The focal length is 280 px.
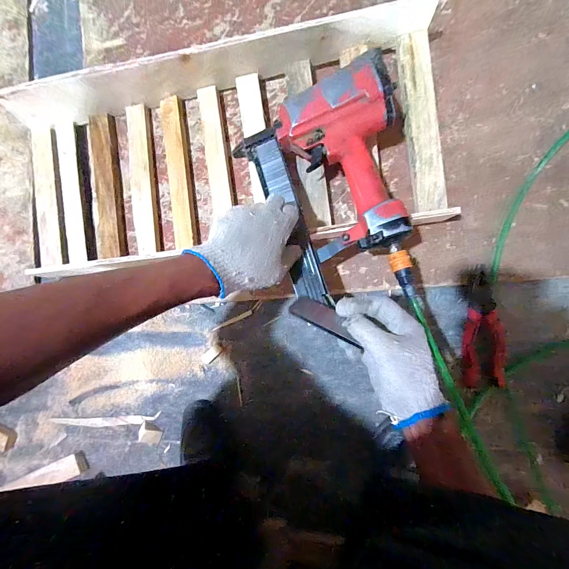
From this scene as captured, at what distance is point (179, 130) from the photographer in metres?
0.500

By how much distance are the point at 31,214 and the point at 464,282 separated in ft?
2.620

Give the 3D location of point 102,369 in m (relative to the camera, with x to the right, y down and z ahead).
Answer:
(-0.354, 0.167, 0.540)

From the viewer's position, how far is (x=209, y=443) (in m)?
0.484

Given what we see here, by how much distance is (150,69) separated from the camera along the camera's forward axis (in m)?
0.450

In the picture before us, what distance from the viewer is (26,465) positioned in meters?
0.551

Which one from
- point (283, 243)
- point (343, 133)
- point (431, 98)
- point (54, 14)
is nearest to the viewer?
point (283, 243)

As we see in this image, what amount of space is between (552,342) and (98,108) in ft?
2.829

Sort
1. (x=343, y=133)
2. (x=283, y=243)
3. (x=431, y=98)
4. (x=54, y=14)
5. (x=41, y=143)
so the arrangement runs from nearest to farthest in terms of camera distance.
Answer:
(x=283, y=243), (x=343, y=133), (x=431, y=98), (x=41, y=143), (x=54, y=14)

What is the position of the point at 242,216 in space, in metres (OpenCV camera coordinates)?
(-0.050, -0.079, 0.330)

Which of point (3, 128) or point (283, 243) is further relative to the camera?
point (3, 128)

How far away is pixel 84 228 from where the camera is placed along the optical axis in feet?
1.735

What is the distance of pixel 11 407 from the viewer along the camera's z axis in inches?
22.37

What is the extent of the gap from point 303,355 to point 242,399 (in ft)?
0.454

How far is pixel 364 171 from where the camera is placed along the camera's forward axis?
387 mm

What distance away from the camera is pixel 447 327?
1.490 ft

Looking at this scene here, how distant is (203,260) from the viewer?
0.291 m

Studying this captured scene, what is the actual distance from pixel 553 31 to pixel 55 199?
0.879 m

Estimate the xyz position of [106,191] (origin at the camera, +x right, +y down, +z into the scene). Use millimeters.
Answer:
(-323, -166, 515)

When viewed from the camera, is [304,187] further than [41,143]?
No

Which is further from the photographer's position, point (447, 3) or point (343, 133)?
point (447, 3)

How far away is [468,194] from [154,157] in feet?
1.789

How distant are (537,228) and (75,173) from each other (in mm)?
797
